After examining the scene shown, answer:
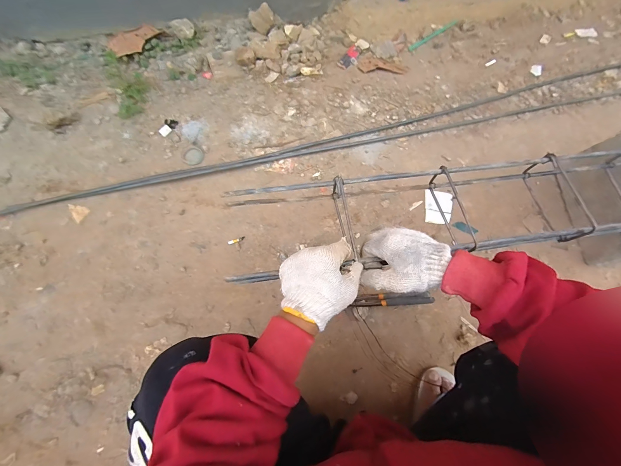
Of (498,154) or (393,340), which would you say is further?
(498,154)

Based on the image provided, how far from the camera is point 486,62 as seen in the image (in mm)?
933

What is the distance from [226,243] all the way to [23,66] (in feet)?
2.73

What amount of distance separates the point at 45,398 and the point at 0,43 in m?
1.02

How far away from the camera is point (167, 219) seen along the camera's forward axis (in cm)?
70.3

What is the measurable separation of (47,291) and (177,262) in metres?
0.30

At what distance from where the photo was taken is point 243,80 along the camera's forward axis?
0.84m

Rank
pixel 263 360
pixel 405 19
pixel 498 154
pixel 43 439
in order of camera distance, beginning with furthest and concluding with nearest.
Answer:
pixel 405 19 > pixel 498 154 > pixel 43 439 > pixel 263 360

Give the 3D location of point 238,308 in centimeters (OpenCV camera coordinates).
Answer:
(-17.6, 18.6, 66.0)

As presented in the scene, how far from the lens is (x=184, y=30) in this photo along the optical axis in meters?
0.85

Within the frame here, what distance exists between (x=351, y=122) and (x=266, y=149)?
281mm

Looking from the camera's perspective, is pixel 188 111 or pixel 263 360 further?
pixel 188 111

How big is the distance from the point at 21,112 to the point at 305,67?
2.724ft

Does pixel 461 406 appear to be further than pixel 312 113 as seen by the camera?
No

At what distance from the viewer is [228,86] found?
0.84m

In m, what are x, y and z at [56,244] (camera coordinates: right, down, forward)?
(-0.629, 0.027, 0.667)

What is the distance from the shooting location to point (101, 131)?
2.536 ft

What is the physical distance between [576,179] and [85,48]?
4.785 ft

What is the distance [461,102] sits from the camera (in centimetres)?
87.6

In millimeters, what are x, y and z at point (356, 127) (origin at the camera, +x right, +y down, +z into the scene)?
(141, -324, 827)

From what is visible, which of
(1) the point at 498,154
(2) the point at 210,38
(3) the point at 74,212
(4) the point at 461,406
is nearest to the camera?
(4) the point at 461,406

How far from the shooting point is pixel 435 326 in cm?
65.7

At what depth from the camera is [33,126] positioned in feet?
2.45
